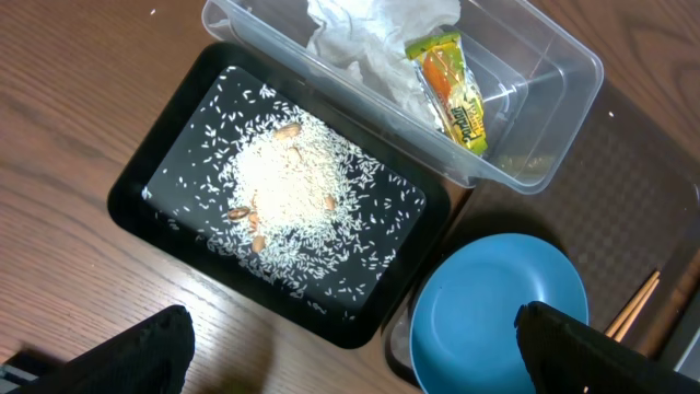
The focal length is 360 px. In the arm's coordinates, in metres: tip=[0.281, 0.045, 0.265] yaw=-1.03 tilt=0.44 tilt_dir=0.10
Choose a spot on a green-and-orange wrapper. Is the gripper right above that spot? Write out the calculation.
Green-and-orange wrapper: at (435, 55)
Where the gripper would land: (298, 215)
Error right in the image ≈ 0.124 m
Error up in the image ≈ 0.153 m
Image right, in the arm's axes = (cos(yaw), sin(yaw)) = (cos(-1.03), sin(-1.03)) = (0.515, -0.857)
Image up, in the arm's axes = (-sin(yaw), cos(yaw)) = (0.857, 0.515)
Move = error right × image right + error up × image up = 0.124 × (0.515, -0.857) + 0.153 × (0.857, 0.515) = (0.195, -0.027) m
Target = tip + move = (0.281, 0.045) + (0.195, -0.027) = (0.476, 0.018) m
Length of the move = √(0.195² + (-0.027)²) = 0.197 m
Lined up (within 0.02 m)? 0.197 ≥ 0.02, so no
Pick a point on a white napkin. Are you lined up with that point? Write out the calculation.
White napkin: at (368, 29)
Where the gripper would land: (298, 215)
Error right in the image ≈ 0.063 m
Error up in the image ≈ 0.178 m
Image right, in the arm's axes = (cos(yaw), sin(yaw)) = (cos(-1.03), sin(-1.03)) = (0.515, -0.857)
Image up, in the arm's axes = (-sin(yaw), cos(yaw)) = (0.857, 0.515)
Move = error right × image right + error up × image up = 0.063 × (0.515, -0.857) + 0.178 × (0.857, 0.515) = (0.185, 0.038) m
Target = tip + move = (0.281, 0.045) + (0.185, 0.038) = (0.466, 0.083) m
Length of the move = √(0.185² + 0.038²) = 0.189 m
Lined up (within 0.02 m)? 0.189 ≥ 0.02, so no
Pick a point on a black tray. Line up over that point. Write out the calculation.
Black tray: at (149, 220)
Where the gripper would land: (298, 215)
Error right in the image ≈ -0.141 m
Error up in the image ≈ -0.004 m
Image right, in the arm's axes = (cos(yaw), sin(yaw)) = (cos(-1.03), sin(-1.03)) = (0.515, -0.857)
Image up, in the arm's axes = (-sin(yaw), cos(yaw)) = (0.857, 0.515)
Move = error right × image right + error up × image up = -0.141 × (0.515, -0.857) + (-0.004) × (0.857, 0.515) = (-0.076, 0.119) m
Target = tip + move = (0.281, 0.045) + (-0.076, 0.119) = (0.205, 0.164) m
Length of the move = √((-0.076)² + 0.119²) = 0.141 m
Lined up already (within 0.02 m)? 0.141 ≥ 0.02, so no
